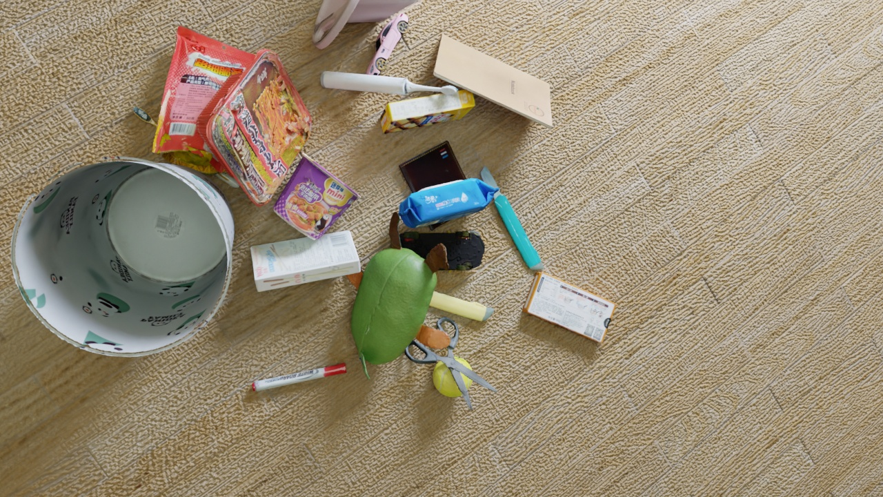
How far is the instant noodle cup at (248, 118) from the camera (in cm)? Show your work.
Edge pixels: (223, 165), (298, 92)
Actual span across the line of sight ≈ 15.2 cm
Span in the image = √((298 - 223)² + (165 - 92)²) = 105 px
Focal length ≈ 630 px
Depth = focal length × actual span / span in the image = 630 × 15.2 / 105 = 91.2 cm
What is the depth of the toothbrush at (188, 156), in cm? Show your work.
Edge pixels: (135, 114), (236, 182)
Actual span across the line of sight ≈ 18.5 cm
Span in the image = √((236 - 135)² + (182 - 114)²) = 122 px
Depth = focal length × actual span / span in the image = 630 × 18.5 / 122 = 95.5 cm
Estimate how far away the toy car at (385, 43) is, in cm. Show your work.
Edge pixels: (404, 13), (367, 74)
Actual span across the line of sight ≈ 11.5 cm
Span in the image = √((404 - 367)² + (74 - 13)²) = 71 px
Depth = focal length × actual span / span in the image = 630 × 11.5 / 71 = 102.0 cm
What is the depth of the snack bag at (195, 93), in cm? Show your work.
Edge pixels: (214, 39), (181, 165)
Actual span across the line of sight ≈ 19.5 cm
Span in the image = √((214 - 181)² + (165 - 39)²) = 130 px
Depth = focal length × actual span / span in the image = 630 × 19.5 / 130 = 94.5 cm
